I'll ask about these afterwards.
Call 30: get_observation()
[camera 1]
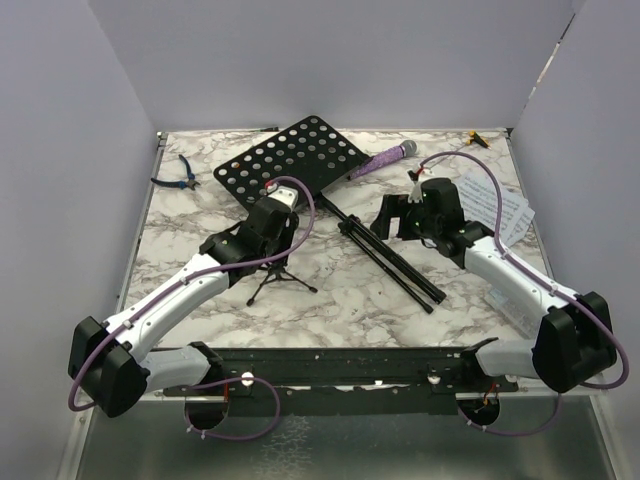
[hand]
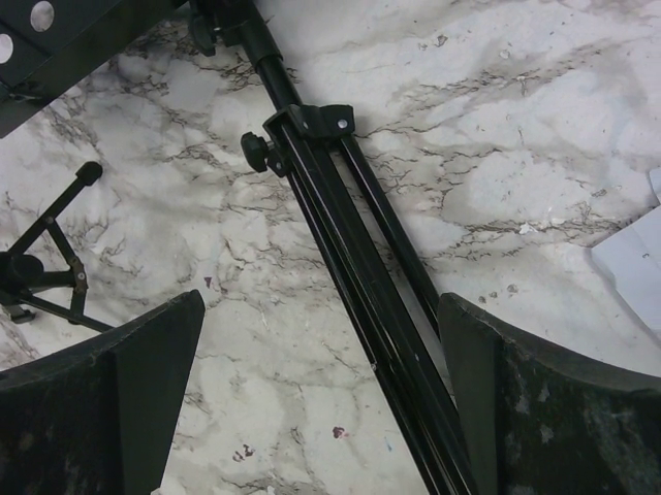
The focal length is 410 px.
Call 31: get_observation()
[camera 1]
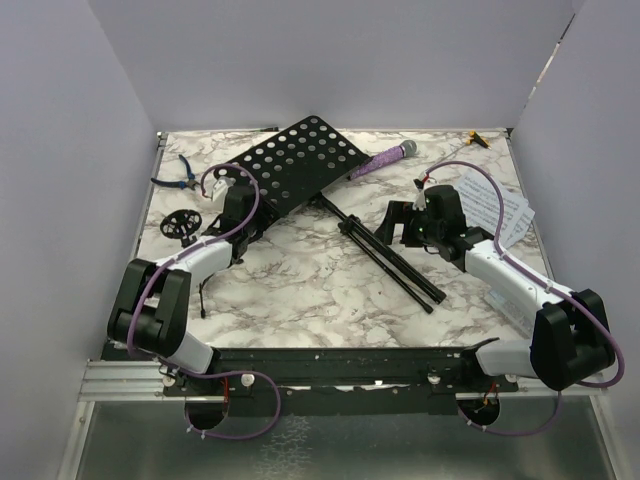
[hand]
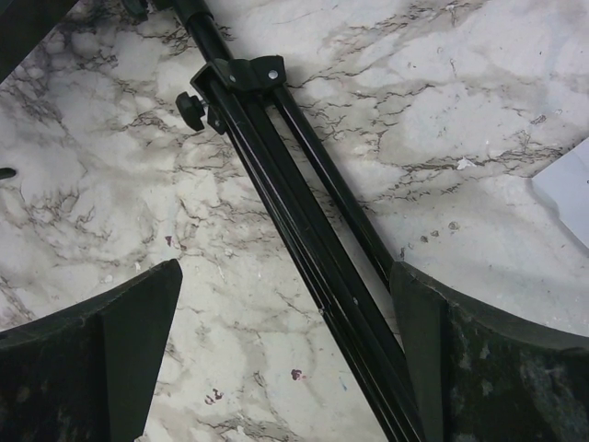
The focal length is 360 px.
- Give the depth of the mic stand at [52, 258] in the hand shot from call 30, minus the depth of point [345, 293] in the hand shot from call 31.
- 19.3 cm.
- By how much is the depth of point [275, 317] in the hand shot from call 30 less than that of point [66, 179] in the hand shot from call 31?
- 5.3 cm.
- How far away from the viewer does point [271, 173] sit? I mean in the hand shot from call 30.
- About 30.6 cm.
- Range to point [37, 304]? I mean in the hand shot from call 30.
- About 30.5 cm.
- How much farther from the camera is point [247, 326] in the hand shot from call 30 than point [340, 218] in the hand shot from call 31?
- 6.7 cm.
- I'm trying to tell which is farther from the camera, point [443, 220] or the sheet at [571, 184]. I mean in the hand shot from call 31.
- Point [443, 220].
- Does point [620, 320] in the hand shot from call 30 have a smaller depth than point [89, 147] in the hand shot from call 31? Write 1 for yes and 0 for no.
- 1
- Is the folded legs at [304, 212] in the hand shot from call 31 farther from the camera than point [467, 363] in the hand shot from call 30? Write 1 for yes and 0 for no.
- 1
